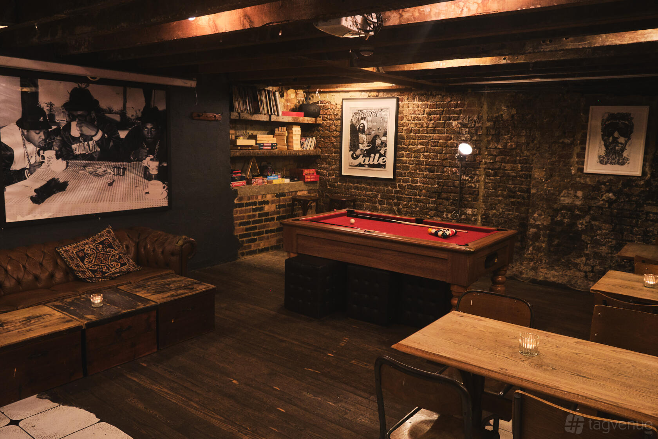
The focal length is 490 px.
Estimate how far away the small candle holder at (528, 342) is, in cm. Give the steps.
Opposite edges: (528, 332), (528, 356)
True size ~ 9.4 cm
Size in pixels = 356 - 332 = 24 px
Depth = focal length * true size / size in pixels = 490 * 9.4 / 24 = 191.9 cm
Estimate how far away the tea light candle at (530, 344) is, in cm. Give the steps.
Opposite edges: (528, 332), (528, 356)
True size ~ 9.4 cm
Size in pixels = 356 - 332 = 24 px
Depth = focal length * true size / size in pixels = 490 * 9.4 / 24 = 191.9 cm
